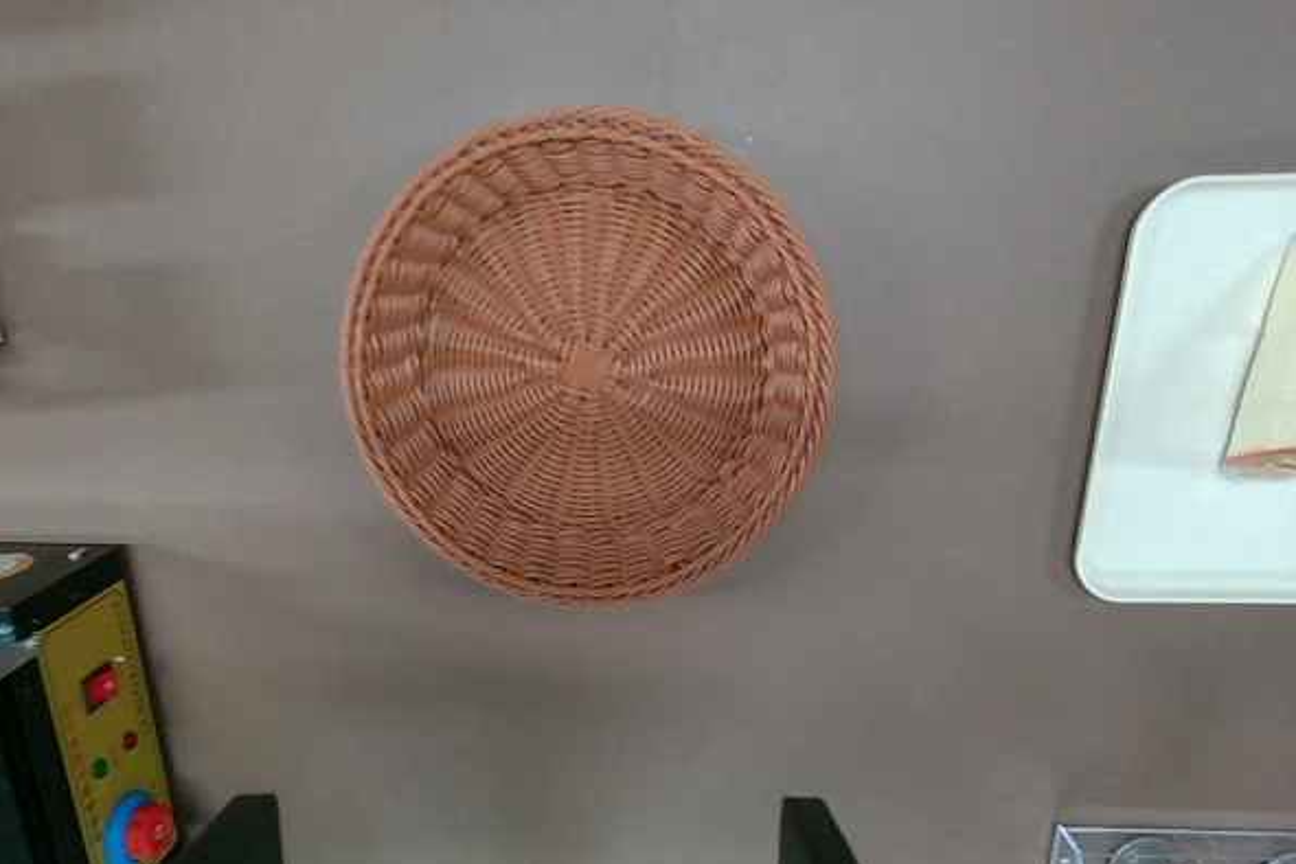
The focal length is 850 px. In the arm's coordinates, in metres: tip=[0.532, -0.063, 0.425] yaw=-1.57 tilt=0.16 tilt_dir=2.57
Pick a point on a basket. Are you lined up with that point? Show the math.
Basket: pixel (590, 356)
Going straight down, the gripper lands at: (632, 431)
Offset right in the image ≈ -0.027 m
Offset up in the image ≈ 0.048 m
Image right, in the arm's axes = (cos(yaw), sin(yaw)) = (cos(-1.57), sin(-1.57)) = (0.001, -1.000)
Image up, in the arm's axes = (-sin(yaw), cos(yaw)) = (1.000, 0.001)
Move = offset right × image right + offset up × image up = -0.027 × (0.001, -1.000) + 0.048 × (1.000, 0.001) = (0.048, 0.027) m
Target = tip + move = (0.532, -0.063) + (0.048, 0.027) = (0.580, -0.036) m
Length of the move = √(0.048² + 0.027²) = 0.055 m
Lined up (within 0.02 m)? 0.055 ≥ 0.02, so no
